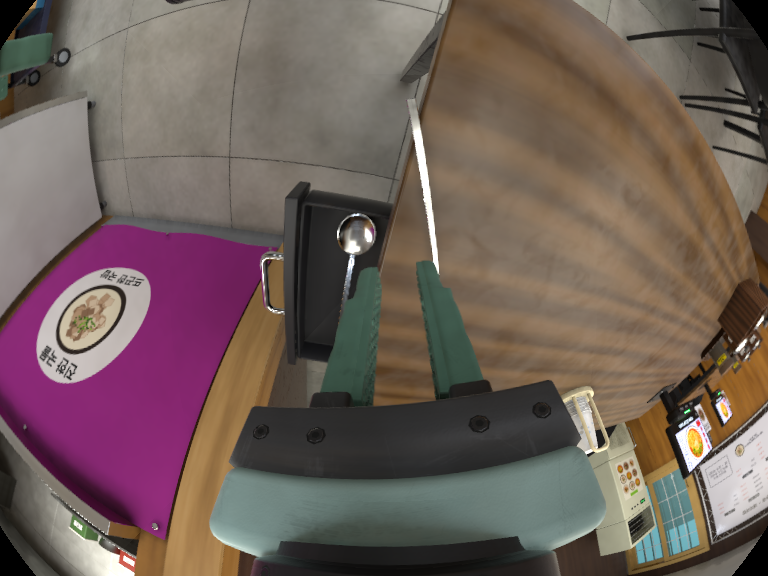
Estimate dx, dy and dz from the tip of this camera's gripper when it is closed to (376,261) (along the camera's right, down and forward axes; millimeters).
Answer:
(-18, -24, 156)

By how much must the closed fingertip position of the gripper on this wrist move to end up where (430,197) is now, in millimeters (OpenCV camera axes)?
(23, -56, 12)

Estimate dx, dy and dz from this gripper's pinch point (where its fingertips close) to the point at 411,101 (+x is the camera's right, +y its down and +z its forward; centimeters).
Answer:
(0.8, -10.7, -2.9)

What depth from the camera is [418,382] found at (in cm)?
33.1

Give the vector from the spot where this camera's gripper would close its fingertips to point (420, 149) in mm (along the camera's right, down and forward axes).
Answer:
(15, -82, -9)

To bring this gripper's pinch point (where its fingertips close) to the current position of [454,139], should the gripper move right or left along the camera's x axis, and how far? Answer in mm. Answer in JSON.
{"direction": "right", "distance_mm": 37}

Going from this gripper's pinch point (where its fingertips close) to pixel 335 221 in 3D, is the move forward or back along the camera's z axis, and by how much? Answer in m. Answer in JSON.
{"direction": "forward", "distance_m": 0.123}

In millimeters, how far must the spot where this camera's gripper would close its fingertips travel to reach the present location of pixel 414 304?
84

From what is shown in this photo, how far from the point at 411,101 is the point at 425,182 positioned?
0.056 m

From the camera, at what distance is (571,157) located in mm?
156

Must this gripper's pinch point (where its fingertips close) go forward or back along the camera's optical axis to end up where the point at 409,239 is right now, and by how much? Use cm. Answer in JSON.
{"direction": "forward", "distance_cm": 3.7}

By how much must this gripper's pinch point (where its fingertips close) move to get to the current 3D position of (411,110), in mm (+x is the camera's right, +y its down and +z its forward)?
(8, -102, -25)

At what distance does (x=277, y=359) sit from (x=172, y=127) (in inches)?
37.23

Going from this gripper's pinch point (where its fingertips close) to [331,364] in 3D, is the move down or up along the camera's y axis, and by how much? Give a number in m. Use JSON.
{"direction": "down", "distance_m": 0.034}

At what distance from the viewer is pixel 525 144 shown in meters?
0.155

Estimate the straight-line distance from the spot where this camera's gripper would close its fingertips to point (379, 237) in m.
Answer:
0.145

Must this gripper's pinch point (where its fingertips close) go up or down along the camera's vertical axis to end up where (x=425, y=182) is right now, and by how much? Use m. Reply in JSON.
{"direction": "up", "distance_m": 0.064}

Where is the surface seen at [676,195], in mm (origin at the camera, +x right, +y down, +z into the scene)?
(315, -100, 157)

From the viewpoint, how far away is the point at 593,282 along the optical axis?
23.2cm
